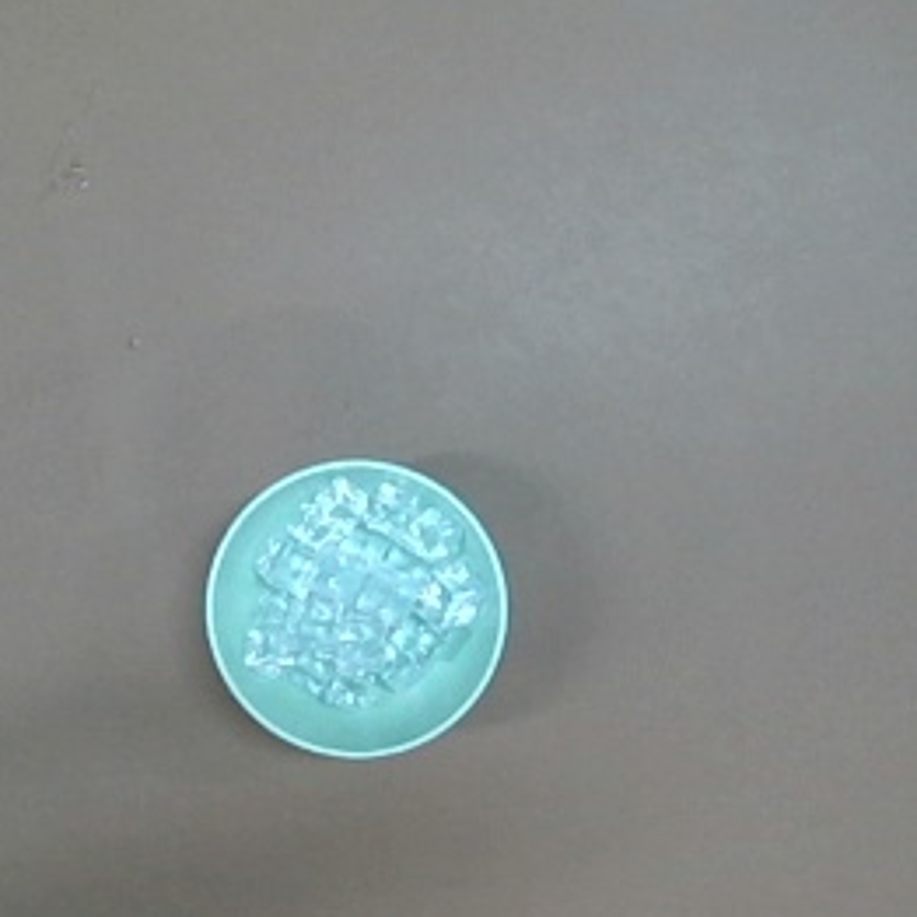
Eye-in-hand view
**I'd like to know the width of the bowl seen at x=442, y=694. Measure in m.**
Edge to edge, the bowl seen at x=442, y=694 spans 0.135 meters.

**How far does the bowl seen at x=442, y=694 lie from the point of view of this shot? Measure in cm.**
Seen from the camera, the bowl seen at x=442, y=694 lies at a depth of 62.5 centimeters.

